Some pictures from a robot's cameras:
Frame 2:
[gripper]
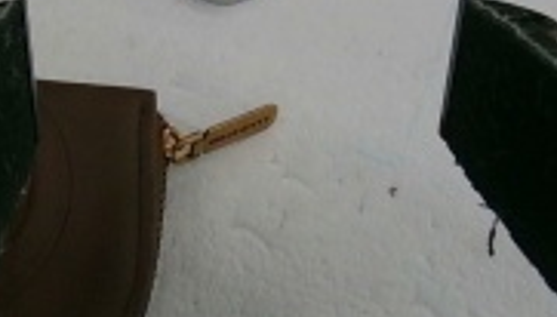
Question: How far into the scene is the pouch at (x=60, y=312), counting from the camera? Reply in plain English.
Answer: Maybe 132 millimeters.

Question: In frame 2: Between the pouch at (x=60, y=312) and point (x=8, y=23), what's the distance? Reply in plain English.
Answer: Roughly 63 millimeters in a straight line.

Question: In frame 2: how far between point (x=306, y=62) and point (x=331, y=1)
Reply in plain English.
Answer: Around 27 millimeters, point to point.

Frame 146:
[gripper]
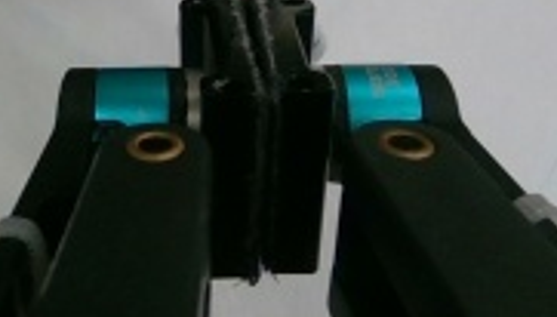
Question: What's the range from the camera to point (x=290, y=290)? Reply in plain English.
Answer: Roughly 163 millimeters from the viewpoint.

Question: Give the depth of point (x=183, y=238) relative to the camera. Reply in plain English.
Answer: The depth is 64 millimeters.

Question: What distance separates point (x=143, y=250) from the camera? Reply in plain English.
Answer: 61 millimeters from the camera.

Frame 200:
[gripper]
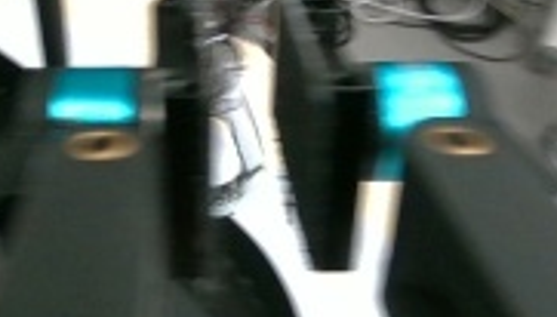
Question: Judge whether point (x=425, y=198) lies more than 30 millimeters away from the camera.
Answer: yes

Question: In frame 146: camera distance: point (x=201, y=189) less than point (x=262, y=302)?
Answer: yes

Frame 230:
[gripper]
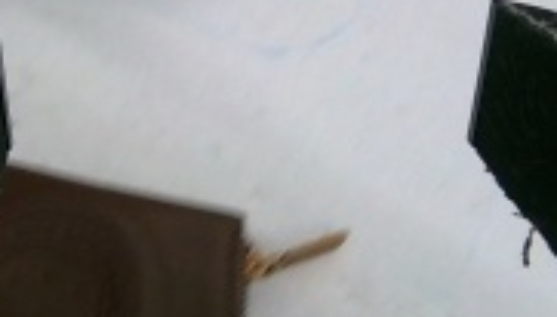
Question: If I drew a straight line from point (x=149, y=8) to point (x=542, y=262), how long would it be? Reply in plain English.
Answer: Somewhere around 161 millimeters.

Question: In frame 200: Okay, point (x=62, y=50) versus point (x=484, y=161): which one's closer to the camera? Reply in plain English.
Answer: Closer: point (x=484, y=161)

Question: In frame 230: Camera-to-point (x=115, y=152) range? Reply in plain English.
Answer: It's 217 millimeters away.

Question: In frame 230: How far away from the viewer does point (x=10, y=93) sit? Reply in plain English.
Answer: Estimated at 224 millimeters.

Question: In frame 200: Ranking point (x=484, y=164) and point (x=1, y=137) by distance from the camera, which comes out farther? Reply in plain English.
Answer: Probably point (x=1, y=137).

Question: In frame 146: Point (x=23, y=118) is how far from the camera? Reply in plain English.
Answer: I'd say 161 millimeters.

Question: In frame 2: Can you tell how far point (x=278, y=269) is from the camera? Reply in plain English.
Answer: Around 164 millimeters.

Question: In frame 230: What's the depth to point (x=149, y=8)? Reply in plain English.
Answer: 254 millimeters or so.

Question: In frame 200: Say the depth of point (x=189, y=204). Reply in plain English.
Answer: Maybe 91 millimeters.

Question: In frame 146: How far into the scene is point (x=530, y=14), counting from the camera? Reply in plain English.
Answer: Estimated at 209 millimeters.

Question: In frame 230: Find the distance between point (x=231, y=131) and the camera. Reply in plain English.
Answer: I'd estimate 229 millimeters.

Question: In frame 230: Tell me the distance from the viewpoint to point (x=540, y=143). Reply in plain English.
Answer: About 97 millimeters.

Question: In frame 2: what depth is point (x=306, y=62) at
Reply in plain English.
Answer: Somewhere near 197 millimeters.

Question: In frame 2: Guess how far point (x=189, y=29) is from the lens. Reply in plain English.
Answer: It's roughly 200 millimeters from the lens.

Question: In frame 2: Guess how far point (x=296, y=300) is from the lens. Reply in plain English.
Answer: Looks like 160 millimeters.

